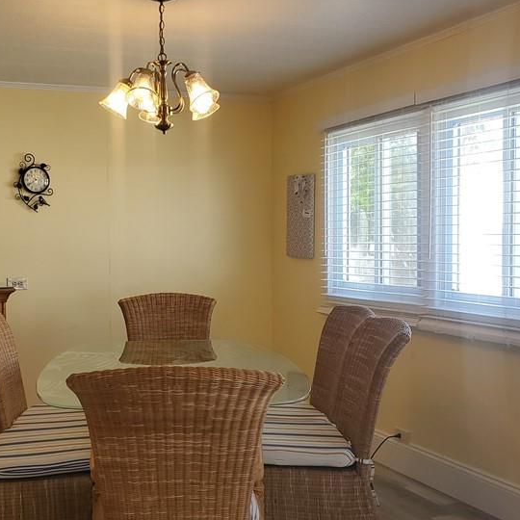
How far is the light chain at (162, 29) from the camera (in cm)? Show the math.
Opposite edges: (160, 3), (162, 62)
Physical size ≈ 23.2 cm
Size in the image = √((162 - 160)² + (62 - 3)²) = 59 px
Focal length ≈ 740 px
Depth = focal length · physical size / size in the image = 740 · 23.2 / 59 = 291.0 cm
